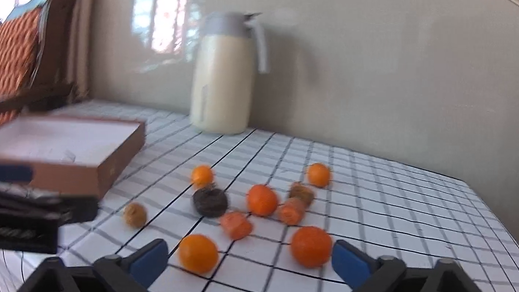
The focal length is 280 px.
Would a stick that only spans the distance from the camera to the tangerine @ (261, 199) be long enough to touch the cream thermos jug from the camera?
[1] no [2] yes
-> 1
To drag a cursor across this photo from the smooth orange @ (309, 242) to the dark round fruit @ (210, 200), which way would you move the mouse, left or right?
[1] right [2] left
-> 2
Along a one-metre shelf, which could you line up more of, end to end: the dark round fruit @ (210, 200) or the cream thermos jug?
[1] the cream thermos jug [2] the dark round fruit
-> 2
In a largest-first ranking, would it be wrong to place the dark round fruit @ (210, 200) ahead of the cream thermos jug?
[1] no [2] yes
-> 2
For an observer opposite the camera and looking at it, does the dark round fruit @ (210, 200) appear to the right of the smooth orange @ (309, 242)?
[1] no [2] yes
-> 2
